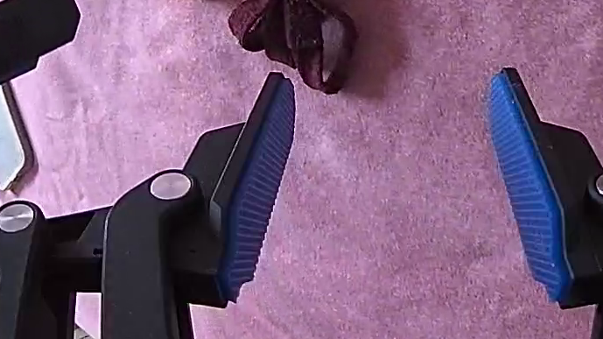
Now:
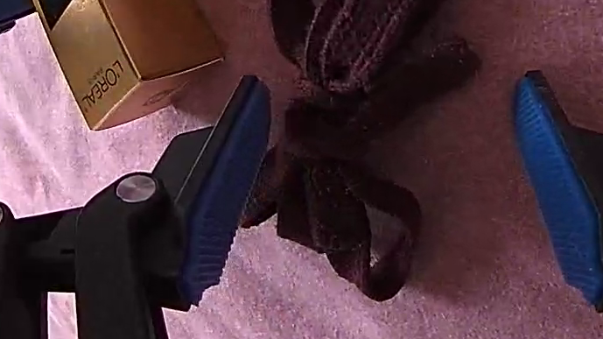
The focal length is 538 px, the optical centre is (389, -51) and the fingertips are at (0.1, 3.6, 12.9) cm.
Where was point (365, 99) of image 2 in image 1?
out of view
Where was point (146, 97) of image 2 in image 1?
out of view
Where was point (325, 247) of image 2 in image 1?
[293, 46]
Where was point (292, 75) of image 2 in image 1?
out of view
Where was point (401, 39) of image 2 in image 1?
out of view
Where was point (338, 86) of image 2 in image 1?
out of view
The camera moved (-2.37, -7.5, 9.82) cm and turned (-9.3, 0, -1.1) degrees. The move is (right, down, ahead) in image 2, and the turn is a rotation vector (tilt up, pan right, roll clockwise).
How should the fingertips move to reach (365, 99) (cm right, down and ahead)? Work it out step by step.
Match in image 1: out of view, so can't triangulate
Depth by eye ≈ 12.0 cm
Right of the camera = (x − centre x) × depth ÷ focal length = (365 − 389) × 12.0 ÷ 538 = -0.5 cm
Down from the camera = (y − centre y) × depth ÷ focal length = (99 − (-51)) × 12.0 ÷ 538 = 3.3 cm
Offset = (right, down, depth) − fingertips = (-0.5, 3.3, 12.0) − (0.1, 3.6, 12.9) = (-0.6, -0.3, -0.9) cm
Between the fingers? yes
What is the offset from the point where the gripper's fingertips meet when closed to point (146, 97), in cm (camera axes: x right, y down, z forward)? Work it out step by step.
Match in image 1: out of view, so can't triangulate
Depth by eye ≈ 14.1 cm
Right of the camera ≈ -7.1 cm
Down from the camera ≈ 4.3 cm
Offset = (right, down, depth) − fingertips = (-7.1, 4.3, 14.1) − (0.1, 3.6, 12.9) = (-7.2, 0.7, 1.2) cm
Between the fingers? no
